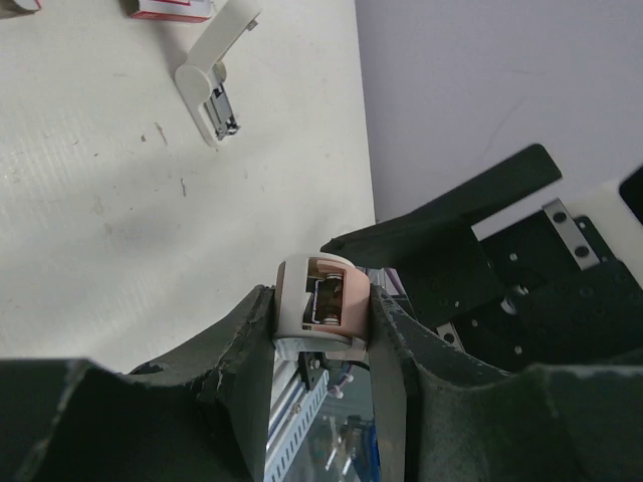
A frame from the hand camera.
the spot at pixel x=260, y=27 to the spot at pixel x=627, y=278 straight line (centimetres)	34.4
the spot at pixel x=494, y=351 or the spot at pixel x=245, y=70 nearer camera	spot at pixel x=494, y=351
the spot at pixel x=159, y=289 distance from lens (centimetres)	25.2
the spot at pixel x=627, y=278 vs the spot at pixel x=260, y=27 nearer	spot at pixel x=627, y=278
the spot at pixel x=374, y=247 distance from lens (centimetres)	18.7
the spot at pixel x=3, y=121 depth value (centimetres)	16.8
